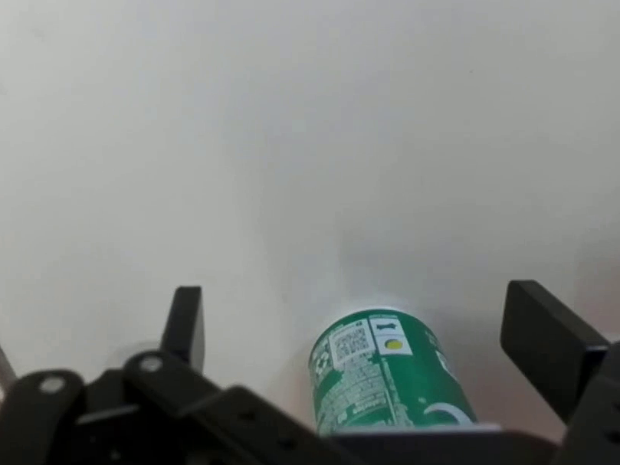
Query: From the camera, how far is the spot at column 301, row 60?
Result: approx. 18.3 centimeters
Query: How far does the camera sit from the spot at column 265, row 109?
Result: approx. 18.8 centimeters
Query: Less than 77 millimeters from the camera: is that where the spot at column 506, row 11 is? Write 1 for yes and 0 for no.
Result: 0
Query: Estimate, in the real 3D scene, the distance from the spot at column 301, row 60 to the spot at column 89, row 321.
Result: approx. 12.8 centimeters
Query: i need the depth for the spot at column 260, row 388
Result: approx. 23.4 centimeters
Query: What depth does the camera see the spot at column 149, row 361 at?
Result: approx. 11.2 centimeters
